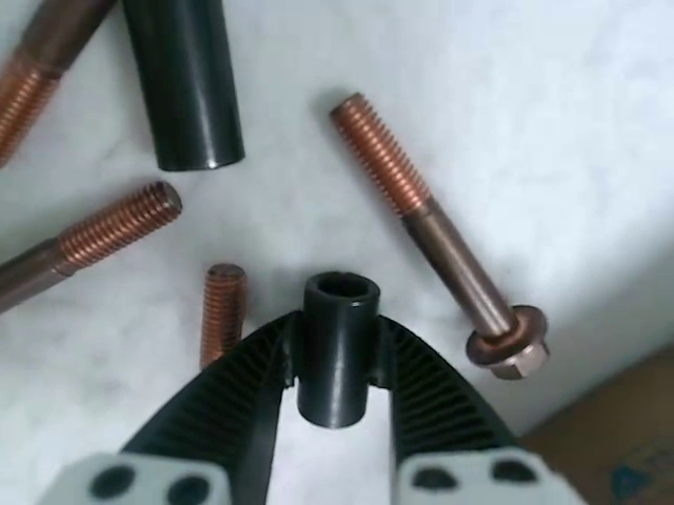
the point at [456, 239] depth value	4.0 inches
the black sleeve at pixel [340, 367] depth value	4.2 inches
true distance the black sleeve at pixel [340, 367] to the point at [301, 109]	2.2 inches
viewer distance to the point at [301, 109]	3.8 inches
